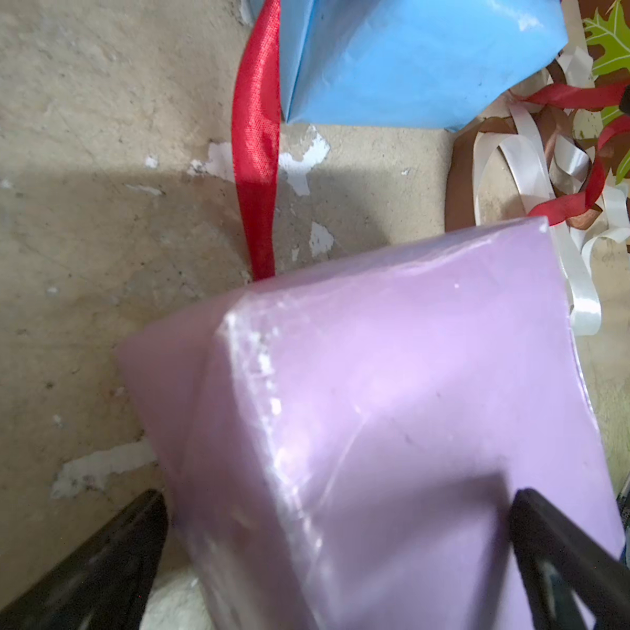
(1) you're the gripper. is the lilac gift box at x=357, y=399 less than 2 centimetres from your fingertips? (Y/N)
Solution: N
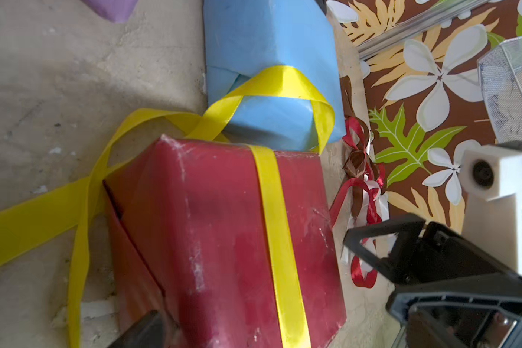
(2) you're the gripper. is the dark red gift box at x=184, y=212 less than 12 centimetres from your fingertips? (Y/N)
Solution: Y
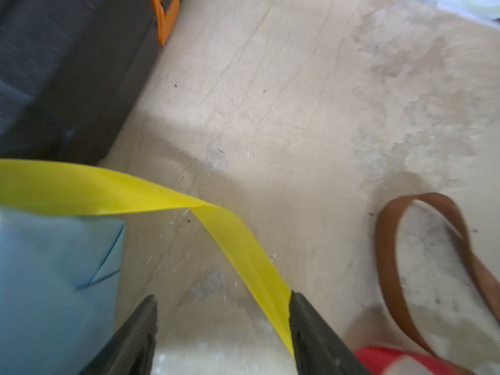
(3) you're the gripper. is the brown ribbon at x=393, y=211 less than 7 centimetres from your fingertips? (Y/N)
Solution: N
